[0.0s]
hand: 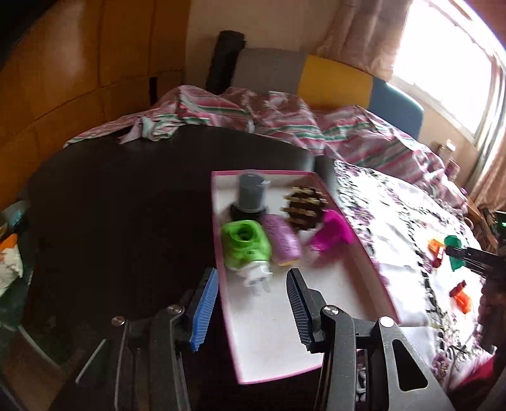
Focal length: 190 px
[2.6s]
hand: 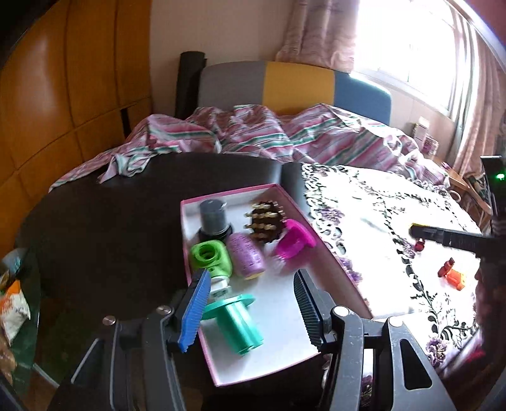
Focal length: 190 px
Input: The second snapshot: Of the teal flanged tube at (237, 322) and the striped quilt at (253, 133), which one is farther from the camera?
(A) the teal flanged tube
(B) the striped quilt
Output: B
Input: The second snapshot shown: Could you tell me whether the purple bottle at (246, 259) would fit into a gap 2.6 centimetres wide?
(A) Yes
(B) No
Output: B
